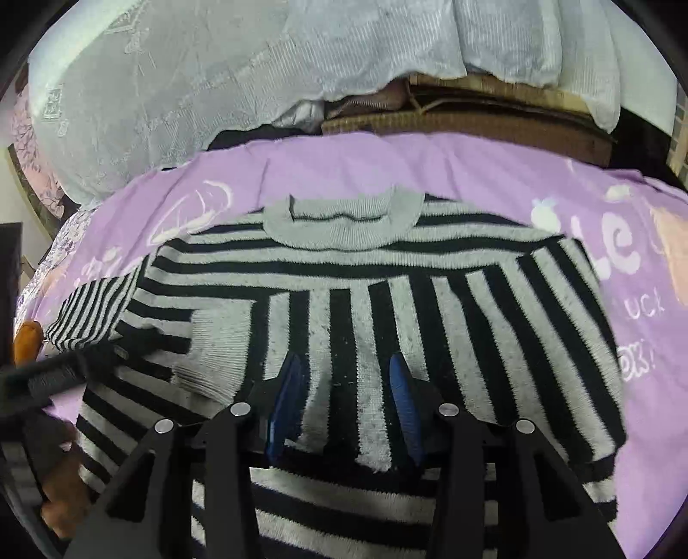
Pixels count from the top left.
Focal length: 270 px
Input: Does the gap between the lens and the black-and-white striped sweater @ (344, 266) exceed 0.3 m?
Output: No
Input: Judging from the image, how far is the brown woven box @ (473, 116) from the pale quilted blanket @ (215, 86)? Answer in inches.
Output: 22.1 in
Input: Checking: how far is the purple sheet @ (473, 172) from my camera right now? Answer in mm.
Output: 232 mm
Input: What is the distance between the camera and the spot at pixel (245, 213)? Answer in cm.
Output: 28.6 cm
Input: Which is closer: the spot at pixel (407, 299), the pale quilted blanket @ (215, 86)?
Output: The spot at pixel (407, 299)
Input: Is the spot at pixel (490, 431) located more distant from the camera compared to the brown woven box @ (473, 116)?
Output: No
